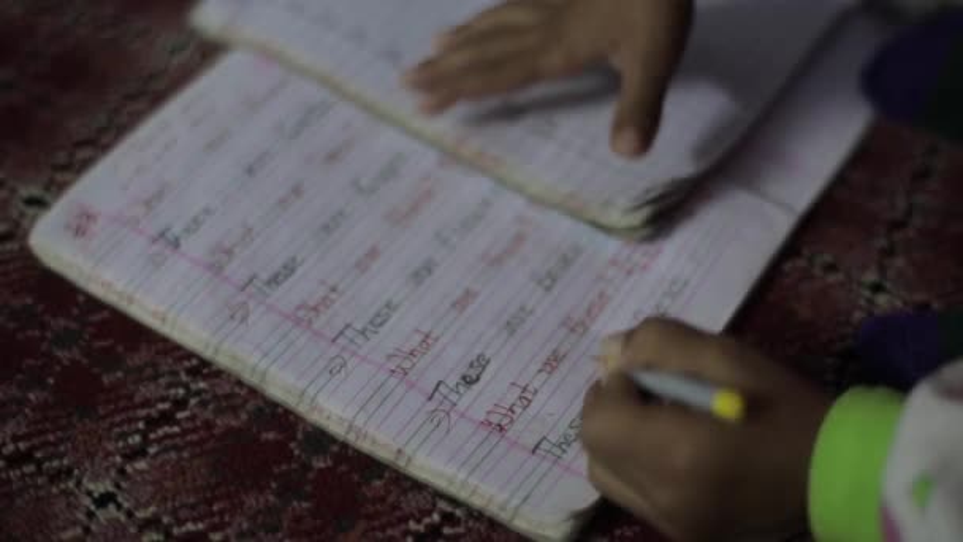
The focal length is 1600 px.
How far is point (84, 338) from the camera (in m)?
0.703
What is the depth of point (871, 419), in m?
0.588
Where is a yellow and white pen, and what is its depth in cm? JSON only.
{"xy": [692, 393], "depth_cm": 60.1}
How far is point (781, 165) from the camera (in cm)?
78.7
